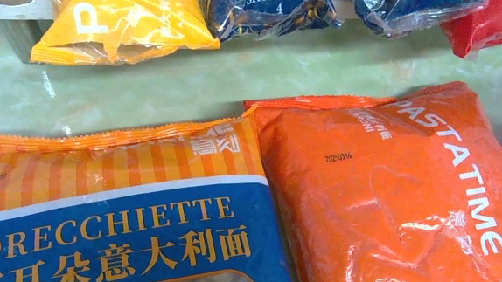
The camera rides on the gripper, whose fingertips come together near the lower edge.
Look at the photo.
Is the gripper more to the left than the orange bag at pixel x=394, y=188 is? yes
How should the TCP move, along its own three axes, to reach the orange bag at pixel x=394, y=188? right 8.9 centimeters, down 3.1 centimeters and forward 10.0 centimeters
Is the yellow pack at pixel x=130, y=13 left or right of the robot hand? left
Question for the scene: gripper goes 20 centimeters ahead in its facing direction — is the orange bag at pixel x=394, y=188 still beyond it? no
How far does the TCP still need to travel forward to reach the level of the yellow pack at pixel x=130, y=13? 11.4 centimeters
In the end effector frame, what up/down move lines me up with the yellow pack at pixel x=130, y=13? up 5.9 centimeters
